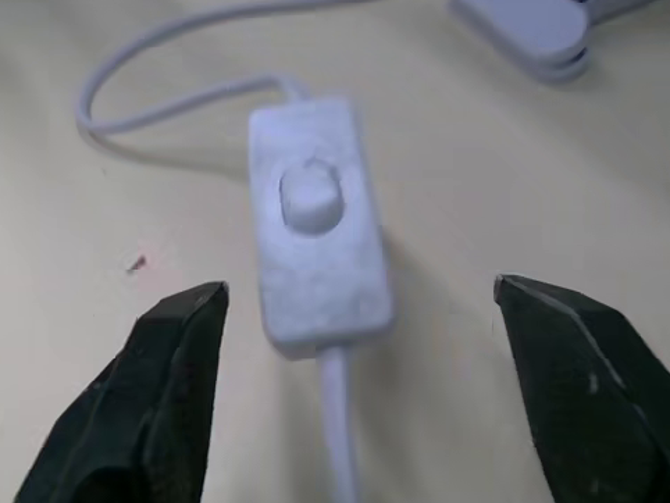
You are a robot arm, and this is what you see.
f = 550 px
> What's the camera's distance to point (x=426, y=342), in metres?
0.153 m.
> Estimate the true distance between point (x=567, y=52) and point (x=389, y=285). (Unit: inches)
5.8 in.
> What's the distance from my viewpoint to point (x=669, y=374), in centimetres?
6.9 cm.
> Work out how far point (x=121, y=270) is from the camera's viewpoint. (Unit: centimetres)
16.8 cm.
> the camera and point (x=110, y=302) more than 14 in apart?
No.
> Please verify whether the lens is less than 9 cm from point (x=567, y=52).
No.
